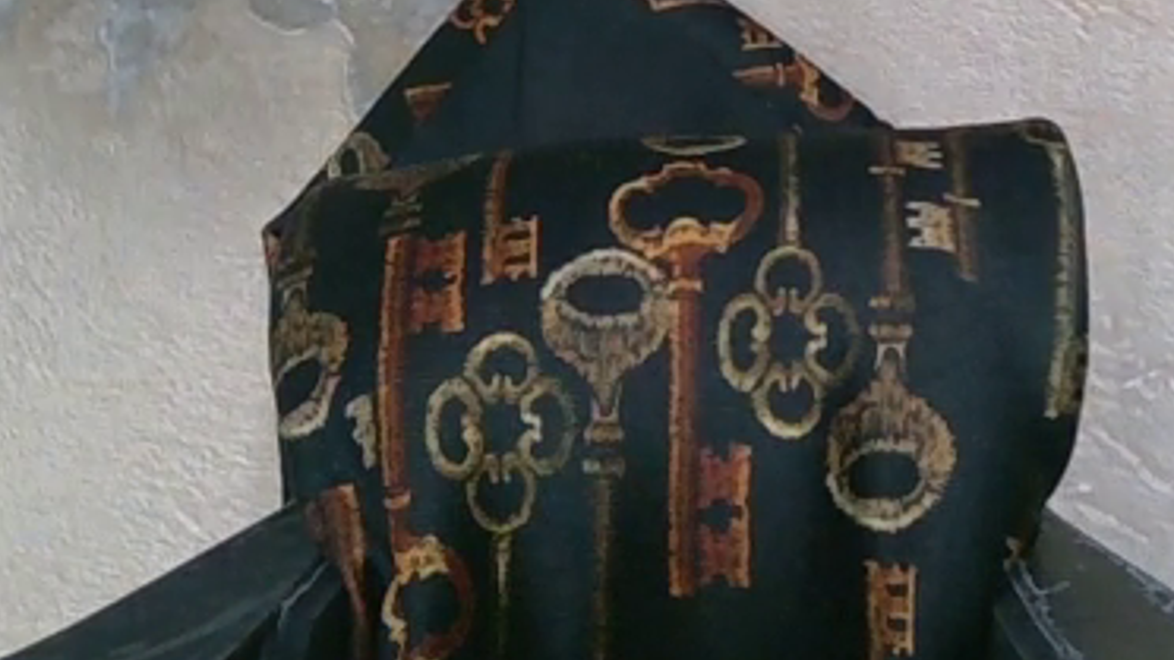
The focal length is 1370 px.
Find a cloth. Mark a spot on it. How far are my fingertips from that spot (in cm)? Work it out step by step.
Where the fingertips would meet: at (694, 426), depth ≈ 14.8 cm
Cloth: at (683, 307), depth ≈ 9.7 cm
Ahead = object depth - fingertip depth = 9.7 - 14.8 = -5.1 cm
Right of the fingertips ≈ 0.2 cm
Down from the fingertips ≈ -1.7 cm
Total distance = √(ahead² + right² + down²) = √((-5.1)² + 0.2² + (-1.7)²) = 5.4 cm
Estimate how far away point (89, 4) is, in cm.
18.3
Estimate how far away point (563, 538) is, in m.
0.09
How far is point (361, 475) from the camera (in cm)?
9.5
